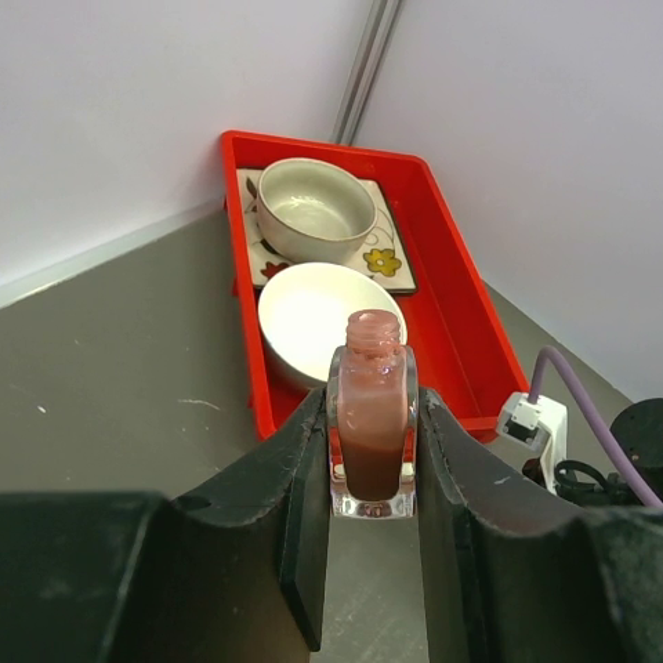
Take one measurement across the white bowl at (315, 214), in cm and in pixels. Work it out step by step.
Actual span ≈ 14.5 cm
Edge pixels: (257, 209), (376, 213)
Apparent span = sqrt((376 - 257)^2 + (213 - 209)^2) = 119 px
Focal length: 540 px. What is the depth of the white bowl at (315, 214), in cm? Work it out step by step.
Depth = focal length * actual span / apparent span = 540 * 14.5 / 119 = 65.8 cm
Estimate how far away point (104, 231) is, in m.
0.62
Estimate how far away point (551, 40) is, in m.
0.63
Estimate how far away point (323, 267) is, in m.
0.59
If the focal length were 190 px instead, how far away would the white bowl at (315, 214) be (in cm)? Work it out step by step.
Depth = focal length * actual span / apparent span = 190 * 14.5 / 119 = 23.2 cm
